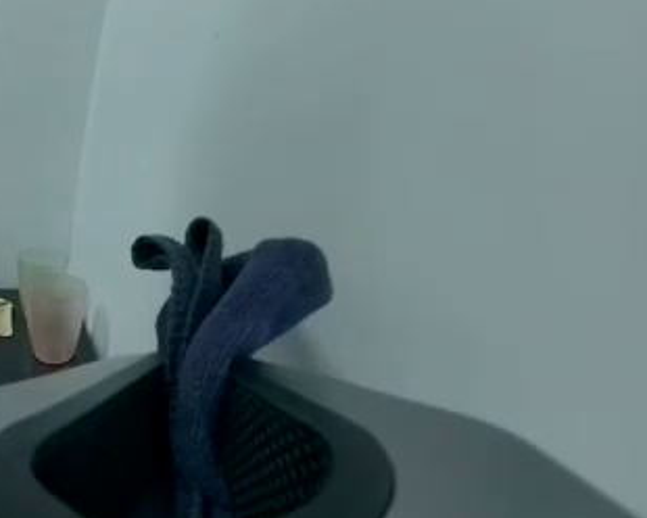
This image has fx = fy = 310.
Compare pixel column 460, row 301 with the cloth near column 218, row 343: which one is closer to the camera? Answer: The cloth near column 218, row 343
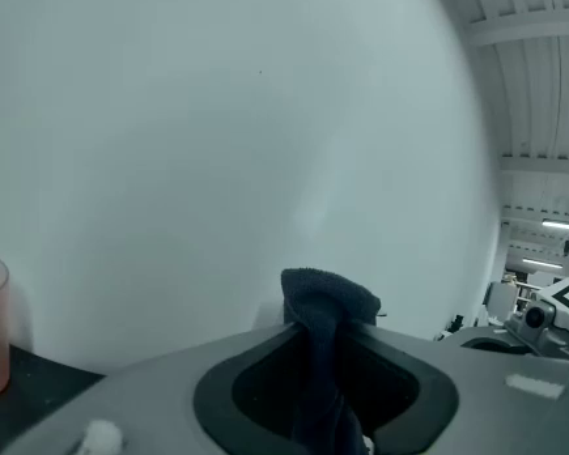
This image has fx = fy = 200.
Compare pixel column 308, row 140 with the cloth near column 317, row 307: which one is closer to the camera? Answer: The cloth near column 317, row 307
